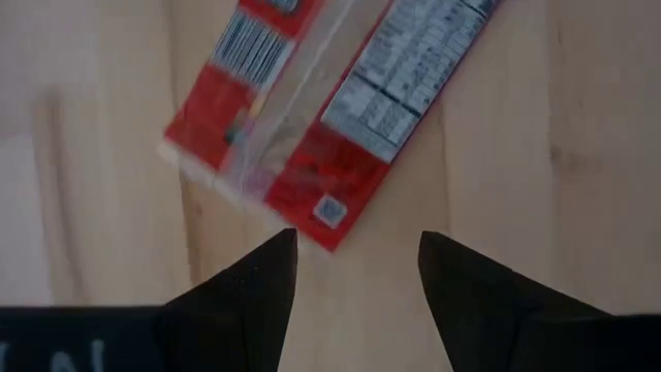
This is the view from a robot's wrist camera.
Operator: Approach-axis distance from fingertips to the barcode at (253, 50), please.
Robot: 8.0 cm.
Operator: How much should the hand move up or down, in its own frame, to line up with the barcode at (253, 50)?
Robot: Up: 6.4 cm.
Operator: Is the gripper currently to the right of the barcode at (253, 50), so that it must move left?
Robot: Yep
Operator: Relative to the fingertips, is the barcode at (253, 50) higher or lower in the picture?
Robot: Higher.
